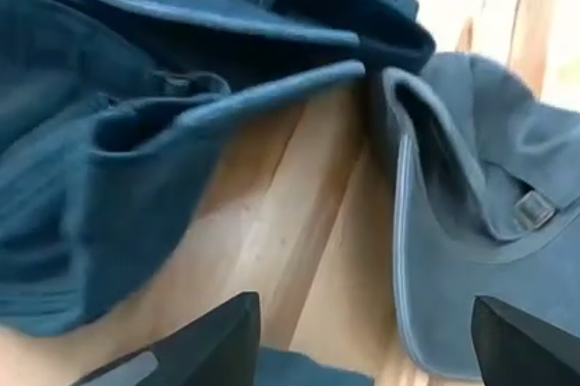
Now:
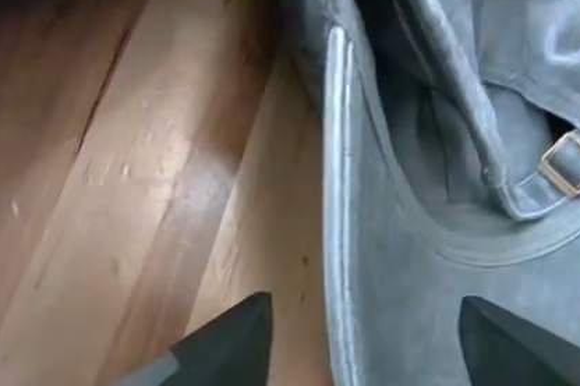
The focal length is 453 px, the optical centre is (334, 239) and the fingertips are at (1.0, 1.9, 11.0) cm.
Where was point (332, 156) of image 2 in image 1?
[399, 204]
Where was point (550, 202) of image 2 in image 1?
[518, 232]
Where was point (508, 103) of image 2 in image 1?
[496, 173]
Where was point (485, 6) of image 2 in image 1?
[483, 119]
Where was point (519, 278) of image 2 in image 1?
[502, 277]
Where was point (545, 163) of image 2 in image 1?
[517, 209]
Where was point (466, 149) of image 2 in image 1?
[468, 200]
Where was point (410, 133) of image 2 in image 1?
[436, 189]
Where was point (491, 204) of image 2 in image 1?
[483, 230]
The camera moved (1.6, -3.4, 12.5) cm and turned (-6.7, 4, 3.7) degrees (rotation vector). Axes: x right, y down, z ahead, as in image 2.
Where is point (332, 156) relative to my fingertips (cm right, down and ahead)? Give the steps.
Same point in image 1: (399, 204)
Lens distortion: small
Without the rotation = (399, 204) rotated by (6.7, -4, -3.7) degrees = (364, 147)
Parallax in x = 364 - 332 = 32 px
Pixels from centre = 364 - 334 = 30 px
Depth = (focal length × move right - pixels from centre × move ahead) / parallax = (453 × 1.6 - 30 × 12.5) / 32 = (724.8 - 375) / 32 = 349.8 / 32 = 10.9 cm
Right of the camera = (x - centre x) × depth / focal length = (332 - 334) × 10.9 / 453 = 0.0 cm
Down from the camera = (y - centre y) × depth / focal length = (156 - 239) × 10.9 / 453 = -2.0 cm
Offset = (right, down, depth) - fingertips = (0.0, -2.0, 10.9) - (1.0, 1.9, 11.0) = (-1.0, -3.9, -0.1) cm
If I closed now, would that point be between the fingertips? no
